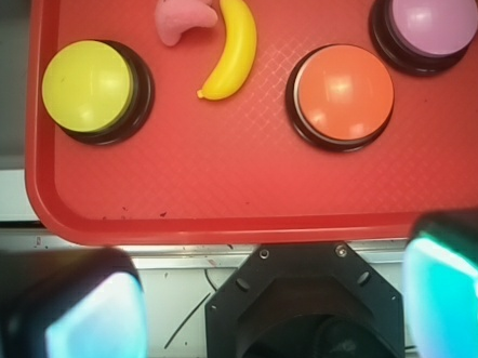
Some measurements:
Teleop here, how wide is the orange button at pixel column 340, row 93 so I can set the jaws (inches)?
3.2 in
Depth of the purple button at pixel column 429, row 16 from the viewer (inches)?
10.5 in
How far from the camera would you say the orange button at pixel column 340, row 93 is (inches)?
10.3 in
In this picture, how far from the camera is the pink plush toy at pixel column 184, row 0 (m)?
0.267 m
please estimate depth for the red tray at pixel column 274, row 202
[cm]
28.9 cm
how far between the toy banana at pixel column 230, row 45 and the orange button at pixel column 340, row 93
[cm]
9.4 cm
